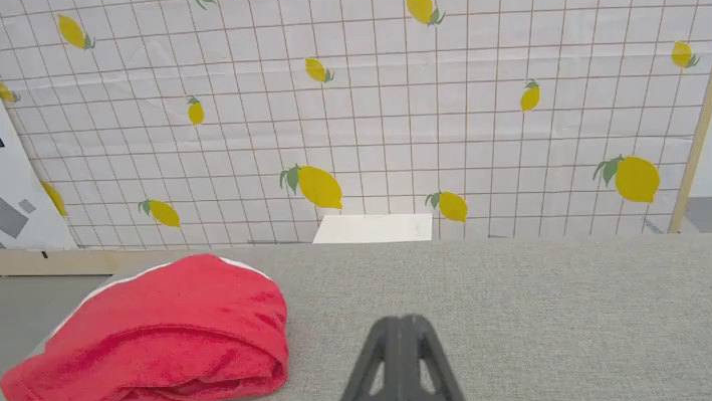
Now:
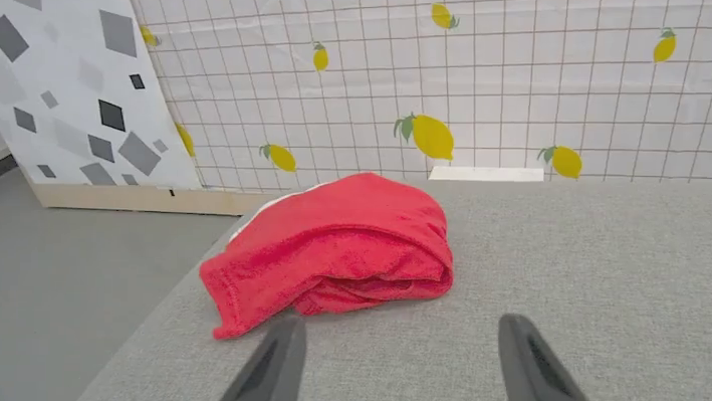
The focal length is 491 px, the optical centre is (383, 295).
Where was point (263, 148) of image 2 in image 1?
[142, 204]
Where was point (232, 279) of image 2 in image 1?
[37, 391]
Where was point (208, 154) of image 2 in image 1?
[81, 212]
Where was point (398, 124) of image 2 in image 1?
[283, 175]
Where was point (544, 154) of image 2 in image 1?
[431, 199]
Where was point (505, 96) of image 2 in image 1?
[387, 146]
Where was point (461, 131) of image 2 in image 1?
[348, 180]
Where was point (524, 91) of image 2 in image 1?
[405, 141]
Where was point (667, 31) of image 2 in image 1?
[531, 82]
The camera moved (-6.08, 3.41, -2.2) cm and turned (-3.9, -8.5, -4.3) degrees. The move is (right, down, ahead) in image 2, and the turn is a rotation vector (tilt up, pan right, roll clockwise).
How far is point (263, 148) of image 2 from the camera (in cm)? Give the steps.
Same point in image 1: (142, 204)
Lens distortion: small
With the camera's turn undone = (142, 204) rotated by (3.9, 8.5, 4.3) degrees = (232, 161)
Disparity in x = 232 - 263 = -31 px
Pixels from centre = 232 - 383 = -151 px
Depth = (focal length * move right - pixels from centre * move ahead) / disparity = (491 * (-6.08) - (-151) * (-2.2)) / (-31) = (-2985.28 - 332.2) / (-31) = -3317.48 / (-31) = 107.0 cm
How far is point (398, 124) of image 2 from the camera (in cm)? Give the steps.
Same point in image 1: (283, 175)
Lens distortion: small
With the camera's turn undone = (283, 175) rotated by (3.9, 8.5, 4.3) degrees = (366, 137)
Disparity in x = 366 - 398 = -32 px
Pixels from centre = 366 - 383 = -17 px
Depth = (focal length * move right - pixels from centre * move ahead) / disparity = (491 * (-6.08) - (-17) * (-2.2)) / (-32) = (-2985.28 - 37.4) / (-32) = -3022.68 / (-32) = 94.5 cm
